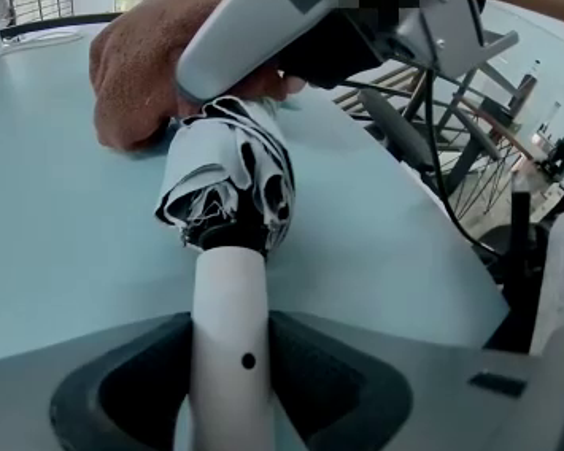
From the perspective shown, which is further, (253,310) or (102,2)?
(102,2)

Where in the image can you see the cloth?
(142,72)

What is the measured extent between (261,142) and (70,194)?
13.7 centimetres

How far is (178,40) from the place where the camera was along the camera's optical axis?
82mm

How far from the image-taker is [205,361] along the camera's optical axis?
0.08 meters

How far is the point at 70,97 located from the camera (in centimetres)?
18.8

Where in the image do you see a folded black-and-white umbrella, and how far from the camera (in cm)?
(234, 183), 9.9 cm

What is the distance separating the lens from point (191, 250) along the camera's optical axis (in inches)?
5.13

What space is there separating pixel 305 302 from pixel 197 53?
0.441 feet

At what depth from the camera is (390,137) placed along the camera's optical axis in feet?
1.52

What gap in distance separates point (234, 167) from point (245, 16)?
0.197ft

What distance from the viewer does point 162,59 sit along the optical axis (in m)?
0.09

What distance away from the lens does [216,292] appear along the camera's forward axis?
0.312ft

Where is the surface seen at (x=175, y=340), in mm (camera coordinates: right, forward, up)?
(-37, 80, -44)

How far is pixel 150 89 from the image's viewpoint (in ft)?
0.30

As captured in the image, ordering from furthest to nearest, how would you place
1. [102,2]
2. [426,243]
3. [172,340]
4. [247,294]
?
[102,2], [426,243], [247,294], [172,340]

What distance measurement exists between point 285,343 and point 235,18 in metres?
0.12

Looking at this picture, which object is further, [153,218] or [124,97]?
[153,218]

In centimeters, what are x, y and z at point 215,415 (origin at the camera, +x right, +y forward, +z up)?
(-2.1, 7.7, -7.2)
